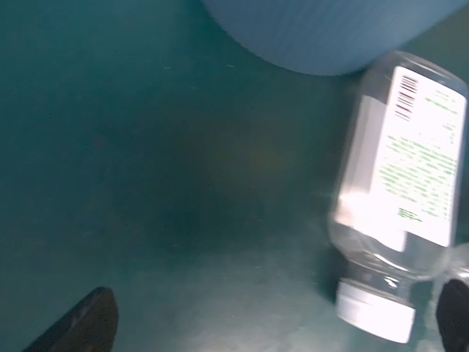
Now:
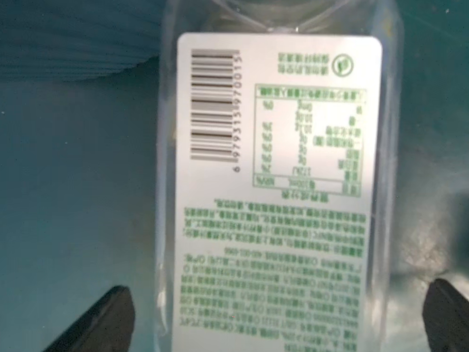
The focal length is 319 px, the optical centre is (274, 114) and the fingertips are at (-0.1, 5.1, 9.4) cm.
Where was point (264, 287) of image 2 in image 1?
[413, 180]
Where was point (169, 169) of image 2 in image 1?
[381, 116]
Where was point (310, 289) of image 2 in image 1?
[430, 185]
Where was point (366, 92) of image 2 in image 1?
[459, 114]
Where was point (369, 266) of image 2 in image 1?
[454, 181]
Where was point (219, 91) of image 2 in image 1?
[409, 92]
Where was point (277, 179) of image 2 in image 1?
[424, 135]
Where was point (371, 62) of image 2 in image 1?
[462, 104]
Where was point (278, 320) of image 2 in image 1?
[417, 196]
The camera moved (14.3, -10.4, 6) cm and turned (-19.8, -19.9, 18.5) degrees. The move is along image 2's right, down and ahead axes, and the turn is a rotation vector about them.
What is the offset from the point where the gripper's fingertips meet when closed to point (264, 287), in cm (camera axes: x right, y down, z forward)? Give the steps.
Same point in image 1: (413, 180)
Lens distortion: small
With the camera's turn undone = (413, 180) rotated by (19.8, 19.9, -18.5) degrees = (578, -11)
Parallax in x = 578 − 264 = 314 px
Pixels from centre = 578 − 274 = 304 px
Depth = (focal length × move right − pixels from centre × move ahead) / parallax = (319 × 14.3 − 304 × 6) / 314 = (4561.7 − 1824) / 314 = 2737.7 / 314 = 8.7 cm
Right of the camera ≈ -0.2 cm
Down from the camera ≈ 4.4 cm
From the fingertips = (right, down, depth) − fingertips = (-0.2, 4.4, 8.7) − (-0.1, 5.1, 9.4) = (-0.1, -0.7, -0.7) cm
Between the fingers? yes
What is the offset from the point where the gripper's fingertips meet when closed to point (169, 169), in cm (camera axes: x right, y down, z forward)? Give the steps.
Same point in image 1: (381, 116)
Lens distortion: small
With the camera's turn undone = (381, 116) rotated by (19.8, 19.9, -18.5) degrees = (516, -79)
Parallax in x = 516 − 169 = 347 px
Pixels from centre = 516 − 274 = 242 px
Depth = (focal length × move right − pixels from centre × move ahead) / parallax = (319 × 14.3 − 242 × 6) / 347 = (4561.7 − 1452) / 347 = 3109.7 / 347 = 9.0 cm
Right of the camera ≈ -2.9 cm
Down from the camera ≈ 1.4 cm
From the fingertips = (right, down, depth) − fingertips = (-2.9, 1.4, 9.0) − (-0.1, 5.1, 9.4) = (-2.8, -3.7, -0.4) cm
Between the fingers? no
